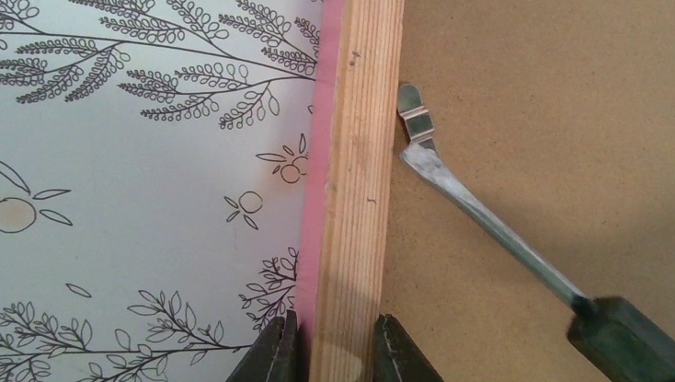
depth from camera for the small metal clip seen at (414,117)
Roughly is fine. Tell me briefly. Roughly 10 cm from the viewpoint.
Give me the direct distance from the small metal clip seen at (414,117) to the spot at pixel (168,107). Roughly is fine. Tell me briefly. 6 cm
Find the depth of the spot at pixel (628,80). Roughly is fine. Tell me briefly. Roughly 13 cm from the viewpoint.
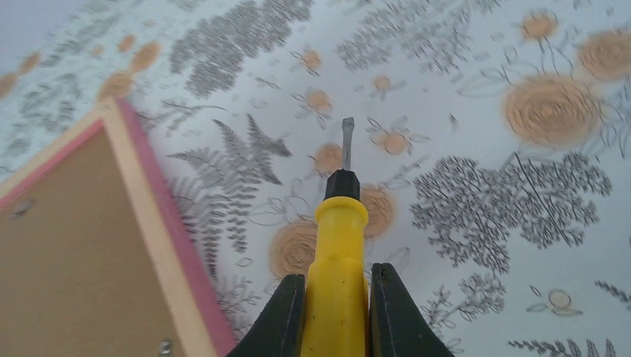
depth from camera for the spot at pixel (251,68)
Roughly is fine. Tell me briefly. Roughly 24 cm from the viewpoint.
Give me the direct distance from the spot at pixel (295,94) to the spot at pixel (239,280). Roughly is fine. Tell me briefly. 12 cm
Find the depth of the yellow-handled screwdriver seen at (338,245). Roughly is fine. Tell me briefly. Roughly 10 cm from the viewpoint.
